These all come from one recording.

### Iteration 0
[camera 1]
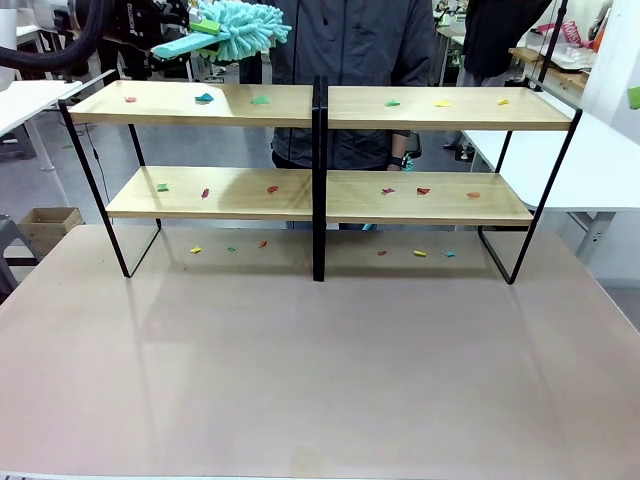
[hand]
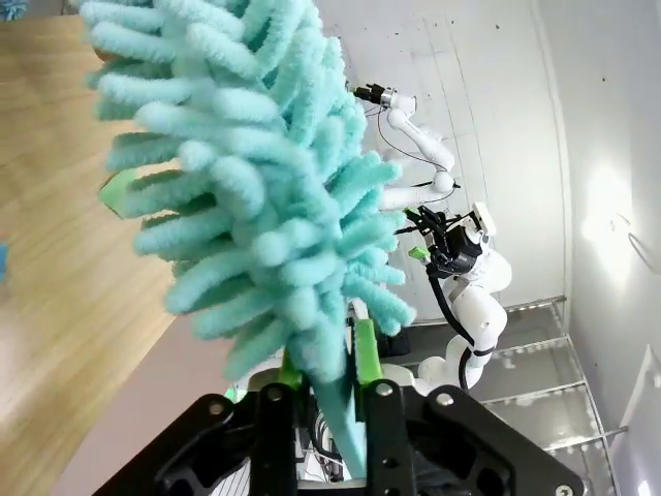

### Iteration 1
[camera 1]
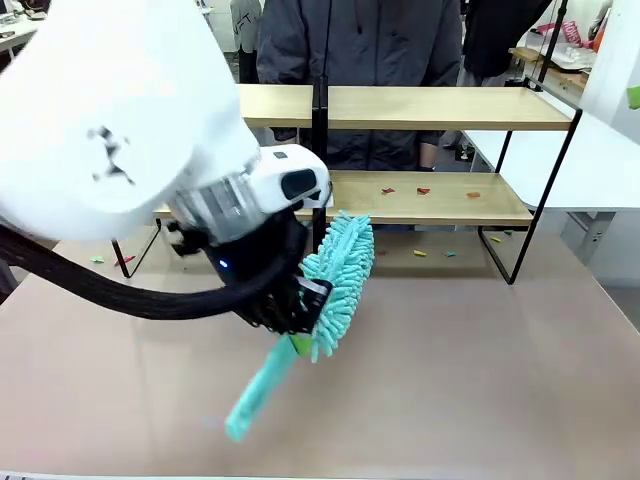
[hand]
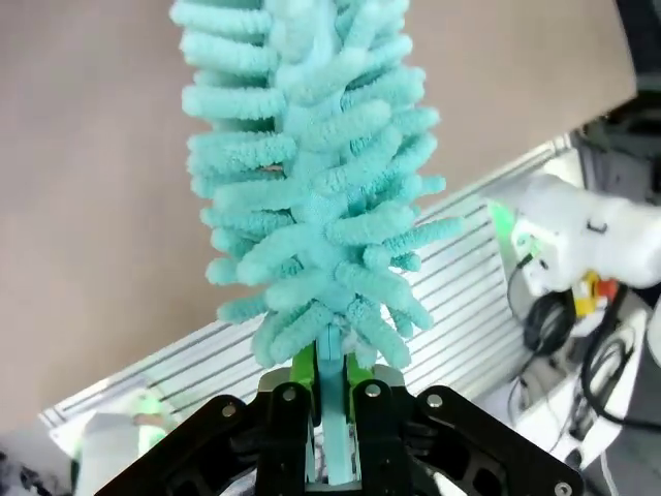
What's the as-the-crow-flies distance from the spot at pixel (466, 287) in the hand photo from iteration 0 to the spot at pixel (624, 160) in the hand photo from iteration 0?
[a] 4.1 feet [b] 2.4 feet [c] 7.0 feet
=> c
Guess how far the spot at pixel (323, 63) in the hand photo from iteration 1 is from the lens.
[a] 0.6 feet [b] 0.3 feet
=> b
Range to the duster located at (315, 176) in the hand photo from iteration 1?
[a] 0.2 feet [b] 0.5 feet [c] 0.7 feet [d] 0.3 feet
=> d
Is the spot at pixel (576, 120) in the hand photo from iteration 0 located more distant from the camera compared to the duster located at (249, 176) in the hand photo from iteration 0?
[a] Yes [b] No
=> a
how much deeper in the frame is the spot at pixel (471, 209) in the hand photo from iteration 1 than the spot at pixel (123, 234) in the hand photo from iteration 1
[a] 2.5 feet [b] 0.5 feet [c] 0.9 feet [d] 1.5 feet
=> c
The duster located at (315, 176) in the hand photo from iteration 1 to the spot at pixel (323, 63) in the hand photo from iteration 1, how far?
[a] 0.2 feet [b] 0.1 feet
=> b
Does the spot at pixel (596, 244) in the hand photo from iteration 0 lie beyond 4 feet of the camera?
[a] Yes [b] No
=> a
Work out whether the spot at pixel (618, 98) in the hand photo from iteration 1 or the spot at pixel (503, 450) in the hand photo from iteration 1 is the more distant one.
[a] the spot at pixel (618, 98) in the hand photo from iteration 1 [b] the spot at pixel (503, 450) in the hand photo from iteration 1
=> a
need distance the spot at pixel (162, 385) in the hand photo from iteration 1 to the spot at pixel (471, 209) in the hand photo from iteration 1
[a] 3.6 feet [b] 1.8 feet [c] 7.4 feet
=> b
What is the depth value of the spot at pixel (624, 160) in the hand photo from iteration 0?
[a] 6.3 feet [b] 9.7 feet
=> a
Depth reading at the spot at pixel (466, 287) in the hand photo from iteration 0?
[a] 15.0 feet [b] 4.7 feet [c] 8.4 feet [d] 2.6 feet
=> d
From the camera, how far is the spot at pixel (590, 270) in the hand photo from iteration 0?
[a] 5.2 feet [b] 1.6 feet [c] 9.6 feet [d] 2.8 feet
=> c
